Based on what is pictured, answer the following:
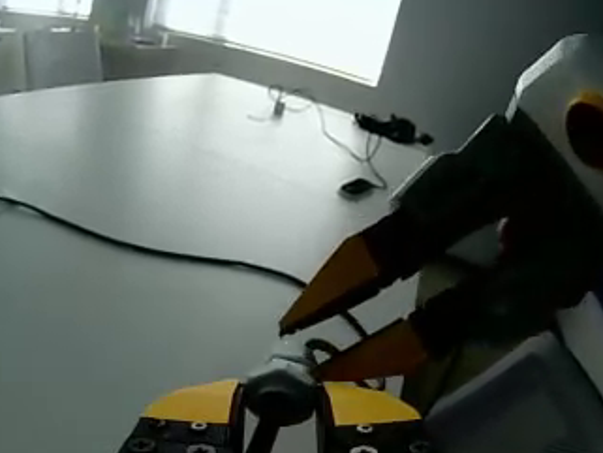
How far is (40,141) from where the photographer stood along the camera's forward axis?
68.5 cm

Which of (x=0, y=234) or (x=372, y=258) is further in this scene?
(x=0, y=234)

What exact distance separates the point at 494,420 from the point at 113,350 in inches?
13.81

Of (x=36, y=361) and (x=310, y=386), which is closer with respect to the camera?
(x=310, y=386)

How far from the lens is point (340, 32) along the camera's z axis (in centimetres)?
218.3

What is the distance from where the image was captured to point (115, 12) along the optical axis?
8.548ft

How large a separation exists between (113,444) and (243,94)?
62.81 inches

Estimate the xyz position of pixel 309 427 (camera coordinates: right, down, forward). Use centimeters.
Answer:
(0.9, 18.2, 32.6)

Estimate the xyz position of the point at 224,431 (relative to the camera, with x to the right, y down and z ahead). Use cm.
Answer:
(-1.7, 4.8, 8.3)

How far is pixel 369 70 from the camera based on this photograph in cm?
221.4

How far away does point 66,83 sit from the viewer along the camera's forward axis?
148.2 cm

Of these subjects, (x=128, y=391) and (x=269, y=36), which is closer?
(x=128, y=391)

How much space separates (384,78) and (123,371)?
214.2 centimetres

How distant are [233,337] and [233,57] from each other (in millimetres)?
2361

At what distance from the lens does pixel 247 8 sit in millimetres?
2319

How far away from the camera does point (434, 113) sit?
6.822ft

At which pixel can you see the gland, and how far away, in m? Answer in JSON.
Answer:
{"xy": [277, 388], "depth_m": 0.106}

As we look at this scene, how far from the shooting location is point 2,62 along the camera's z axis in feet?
7.898
